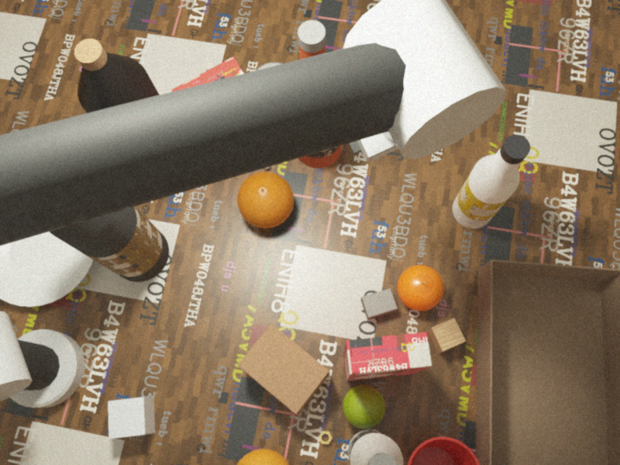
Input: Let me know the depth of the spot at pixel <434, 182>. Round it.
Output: It's roughly 93 cm from the lens.
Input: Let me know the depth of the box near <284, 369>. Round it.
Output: It's roughly 78 cm from the lens.
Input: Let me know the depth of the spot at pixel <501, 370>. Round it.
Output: It's roughly 84 cm from the lens.
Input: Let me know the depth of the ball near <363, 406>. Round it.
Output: It's roughly 79 cm from the lens.
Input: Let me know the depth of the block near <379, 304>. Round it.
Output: It's roughly 85 cm from the lens.
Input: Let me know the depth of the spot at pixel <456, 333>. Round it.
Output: It's roughly 83 cm from the lens.
